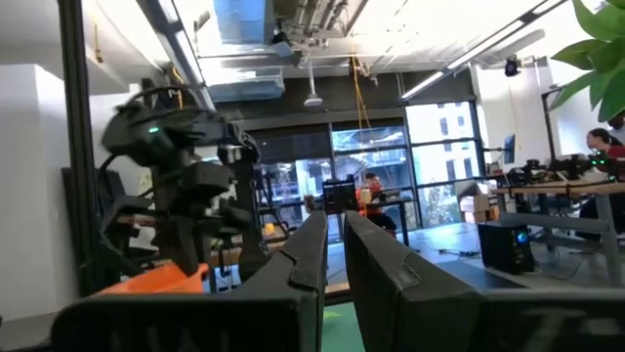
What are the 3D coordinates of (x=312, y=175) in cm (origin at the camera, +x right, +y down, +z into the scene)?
(2.5, 3.7, 495.0)

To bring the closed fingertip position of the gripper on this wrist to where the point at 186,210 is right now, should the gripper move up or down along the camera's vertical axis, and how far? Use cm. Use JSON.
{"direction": "down", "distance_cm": 2.9}

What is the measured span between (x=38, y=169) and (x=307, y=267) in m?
4.06

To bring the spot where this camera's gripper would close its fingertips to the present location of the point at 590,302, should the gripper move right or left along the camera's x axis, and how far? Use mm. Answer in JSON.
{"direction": "right", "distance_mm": 22}

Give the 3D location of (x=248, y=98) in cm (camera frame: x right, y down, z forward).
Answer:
(-94.4, -114.1, 484.5)

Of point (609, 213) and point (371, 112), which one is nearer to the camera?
point (609, 213)

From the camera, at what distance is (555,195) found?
9.827ft

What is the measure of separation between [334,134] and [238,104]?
5.160ft

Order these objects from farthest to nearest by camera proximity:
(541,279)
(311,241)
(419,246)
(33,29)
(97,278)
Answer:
(419,246) → (33,29) → (541,279) → (97,278) → (311,241)

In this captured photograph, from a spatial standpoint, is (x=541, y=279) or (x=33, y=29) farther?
(x=33, y=29)

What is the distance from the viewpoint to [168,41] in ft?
9.35

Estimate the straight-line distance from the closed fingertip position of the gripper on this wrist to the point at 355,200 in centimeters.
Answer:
378.3

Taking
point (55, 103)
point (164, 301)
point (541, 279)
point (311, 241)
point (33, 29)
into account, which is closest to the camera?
point (164, 301)

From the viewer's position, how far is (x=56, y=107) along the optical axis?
131.30 inches

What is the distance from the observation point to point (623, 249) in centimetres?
242.9

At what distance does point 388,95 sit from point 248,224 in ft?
16.90

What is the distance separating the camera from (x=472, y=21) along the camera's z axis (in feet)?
12.66

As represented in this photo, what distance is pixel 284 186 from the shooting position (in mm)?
4881

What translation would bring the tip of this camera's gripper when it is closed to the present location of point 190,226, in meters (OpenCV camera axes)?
(-0.159, 0.048, 0.285)

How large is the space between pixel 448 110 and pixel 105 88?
5.02 m

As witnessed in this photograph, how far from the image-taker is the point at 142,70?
3.75m

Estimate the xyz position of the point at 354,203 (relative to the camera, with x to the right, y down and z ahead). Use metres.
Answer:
(0.526, 0.370, 3.836)

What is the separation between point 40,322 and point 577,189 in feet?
16.24

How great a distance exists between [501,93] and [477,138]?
87.6cm

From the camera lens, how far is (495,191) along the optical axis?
3557 mm

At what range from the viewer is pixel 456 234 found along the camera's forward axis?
442.0cm

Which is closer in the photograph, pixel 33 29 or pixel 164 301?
pixel 164 301
